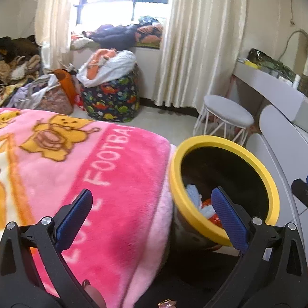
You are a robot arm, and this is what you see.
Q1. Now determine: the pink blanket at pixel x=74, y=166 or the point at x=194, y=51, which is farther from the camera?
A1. the point at x=194, y=51

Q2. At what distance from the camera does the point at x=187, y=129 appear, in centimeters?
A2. approx. 132.0 centimetres

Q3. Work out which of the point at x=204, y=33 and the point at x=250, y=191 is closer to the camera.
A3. the point at x=250, y=191

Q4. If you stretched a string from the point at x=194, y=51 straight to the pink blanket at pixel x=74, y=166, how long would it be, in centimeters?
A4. approx. 123.9 centimetres

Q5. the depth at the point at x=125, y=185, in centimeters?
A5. approx. 24.9 centimetres

